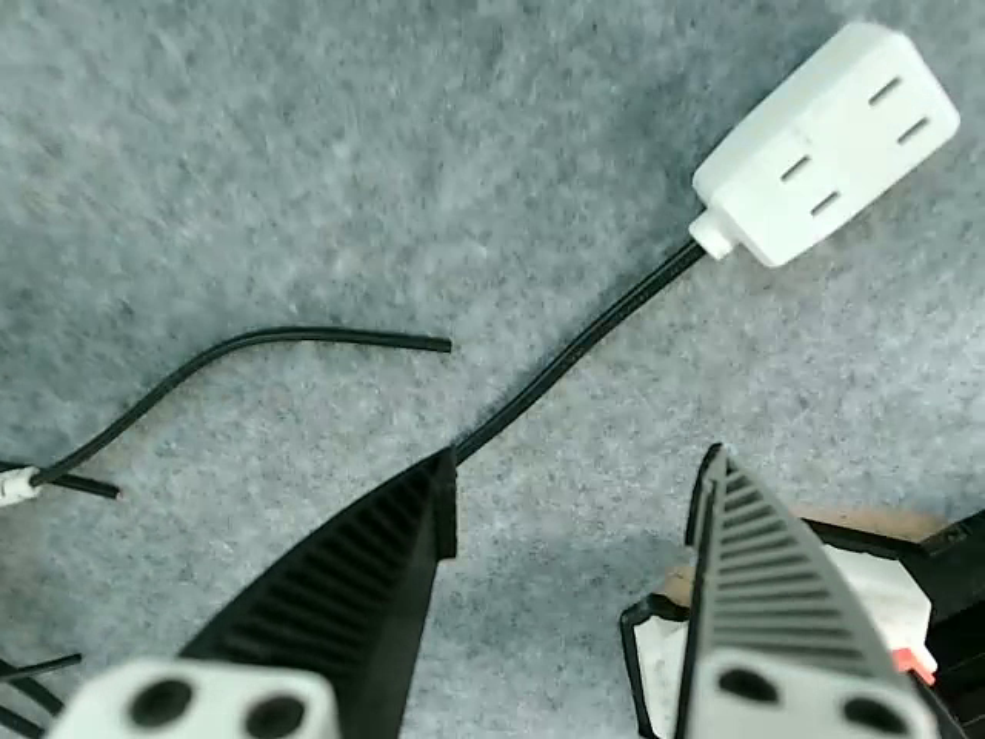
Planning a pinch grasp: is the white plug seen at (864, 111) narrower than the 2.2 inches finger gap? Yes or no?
yes
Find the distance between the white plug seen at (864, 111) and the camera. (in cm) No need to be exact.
~14 centimetres
